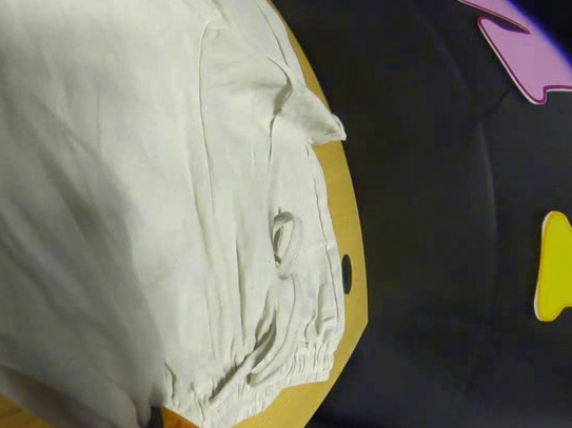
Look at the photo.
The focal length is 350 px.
Looking at this photo, what's the depth of pixel (242,408) in cm?

17.3 centimetres

If I drew a straight line from pixel (80,208) to pixel (242,322), how long would it be in cm?

11.4 centimetres

what is distance of pixel (227,374) to the camera
[cm]

16.1 centimetres

